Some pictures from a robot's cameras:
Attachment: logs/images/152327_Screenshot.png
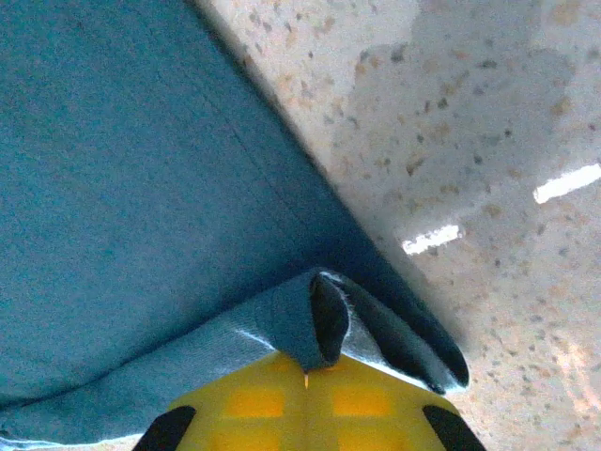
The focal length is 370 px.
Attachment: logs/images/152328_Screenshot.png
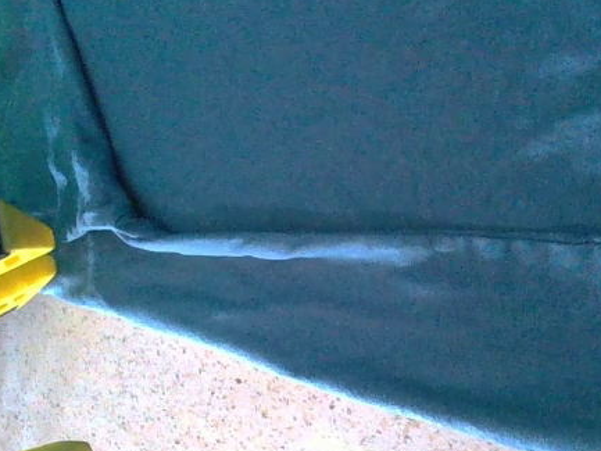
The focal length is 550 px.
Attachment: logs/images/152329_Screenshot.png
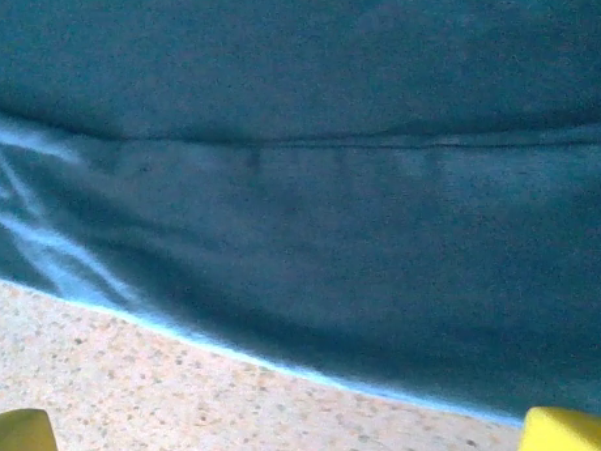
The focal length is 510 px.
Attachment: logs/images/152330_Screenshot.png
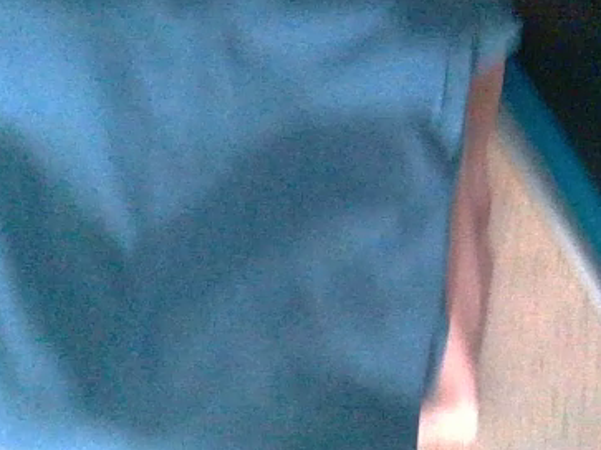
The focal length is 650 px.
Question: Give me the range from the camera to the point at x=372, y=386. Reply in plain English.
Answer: 10.0 inches from the camera.

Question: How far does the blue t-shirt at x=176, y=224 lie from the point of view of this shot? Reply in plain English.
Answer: Somewhere near 10.8 inches.

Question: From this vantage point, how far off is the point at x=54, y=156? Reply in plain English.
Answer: Estimated at 11.2 inches.

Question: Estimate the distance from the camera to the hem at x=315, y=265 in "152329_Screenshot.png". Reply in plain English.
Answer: Around 7.0 inches.

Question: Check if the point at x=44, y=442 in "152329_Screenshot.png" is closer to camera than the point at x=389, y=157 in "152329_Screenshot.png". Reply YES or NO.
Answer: YES

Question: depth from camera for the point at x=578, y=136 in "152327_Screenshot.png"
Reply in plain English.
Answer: I'd say 2.9 inches.

